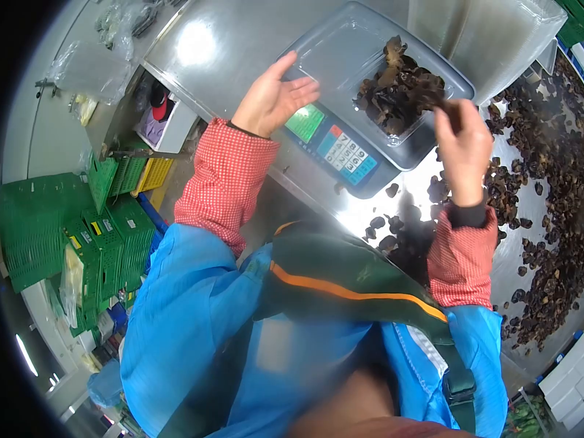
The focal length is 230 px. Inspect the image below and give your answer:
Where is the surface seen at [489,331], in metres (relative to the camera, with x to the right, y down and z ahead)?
(0.252, 0.156, 0.182)

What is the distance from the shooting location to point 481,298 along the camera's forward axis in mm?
224

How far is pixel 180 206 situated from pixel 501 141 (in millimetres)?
698

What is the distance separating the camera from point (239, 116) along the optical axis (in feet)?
0.846

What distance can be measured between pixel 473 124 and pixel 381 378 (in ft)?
0.899

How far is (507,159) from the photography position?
35.2 centimetres

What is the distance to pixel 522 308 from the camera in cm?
37.5

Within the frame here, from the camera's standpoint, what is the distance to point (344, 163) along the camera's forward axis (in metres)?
0.426

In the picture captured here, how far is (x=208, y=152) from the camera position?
253 mm

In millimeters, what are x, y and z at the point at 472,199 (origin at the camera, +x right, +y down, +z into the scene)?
(217, -25, 208)

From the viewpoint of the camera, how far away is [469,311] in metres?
0.221

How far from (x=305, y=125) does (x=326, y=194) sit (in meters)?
0.165

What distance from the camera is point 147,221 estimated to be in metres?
1.348

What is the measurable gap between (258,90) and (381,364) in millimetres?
323

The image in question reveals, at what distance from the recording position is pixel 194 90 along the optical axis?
1.747 feet

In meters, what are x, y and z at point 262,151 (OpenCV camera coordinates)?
(-0.039, -0.083, 0.271)

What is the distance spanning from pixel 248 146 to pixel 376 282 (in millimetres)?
218
